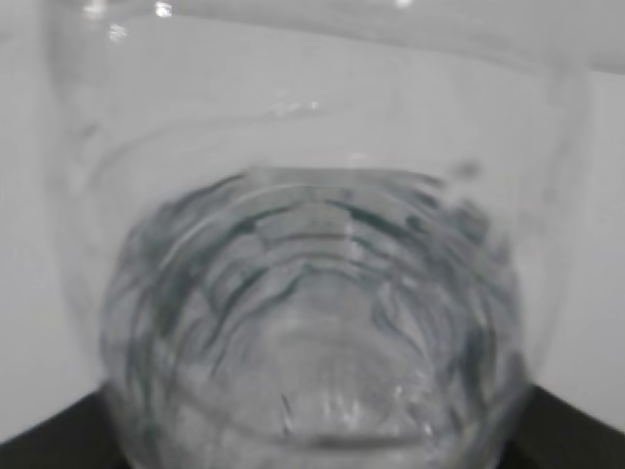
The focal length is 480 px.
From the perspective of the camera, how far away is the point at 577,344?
17.7cm

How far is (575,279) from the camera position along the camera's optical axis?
201 millimetres

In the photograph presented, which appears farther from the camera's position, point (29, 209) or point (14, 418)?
point (29, 209)

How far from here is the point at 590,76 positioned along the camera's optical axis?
0.335 m

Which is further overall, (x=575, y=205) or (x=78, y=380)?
(x=575, y=205)

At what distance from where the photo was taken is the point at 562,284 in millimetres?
202

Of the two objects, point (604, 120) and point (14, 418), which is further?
point (604, 120)

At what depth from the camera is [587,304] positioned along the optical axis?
191 millimetres

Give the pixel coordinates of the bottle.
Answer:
(312,294)

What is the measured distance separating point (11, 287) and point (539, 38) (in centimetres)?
36.0

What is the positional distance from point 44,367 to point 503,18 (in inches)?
13.89

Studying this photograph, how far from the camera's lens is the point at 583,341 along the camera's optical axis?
0.582 ft

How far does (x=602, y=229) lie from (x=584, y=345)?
0.072m

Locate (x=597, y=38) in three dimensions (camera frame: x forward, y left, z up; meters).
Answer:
(0.341, -0.200, 0.126)

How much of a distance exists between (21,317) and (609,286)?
238mm

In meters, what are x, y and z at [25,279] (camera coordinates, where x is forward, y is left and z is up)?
(0.210, 0.125, -0.027)

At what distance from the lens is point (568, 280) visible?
20.2cm

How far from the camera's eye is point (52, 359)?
182 millimetres
